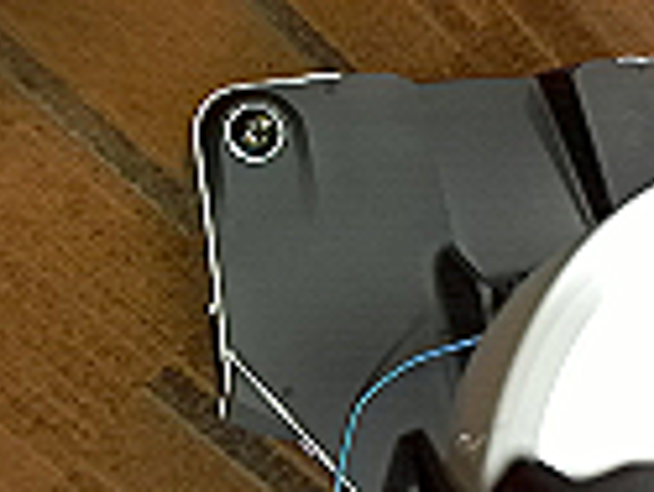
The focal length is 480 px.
The estimated depth of point (x=536, y=44) from the camera is 832 mm.
Weighing point (x=290, y=431) against point (x=567, y=348) for camera distance, the nearer is point (x=567, y=348).
The camera sees point (x=651, y=363) at a depth of 128 mm.
Between point (x=536, y=44) and point (x=290, y=431), the distance is 790 mm.
Point (x=510, y=332) is at a depth of 117 mm.
Point (x=489, y=374) appears at a camera distance of 118 mm.
Seen from the camera, point (x=609, y=369) lies at a depth of 125 mm.
Measured in 3D, the distance from point (x=489, y=374) to point (x=609, y=369) is 38 mm.
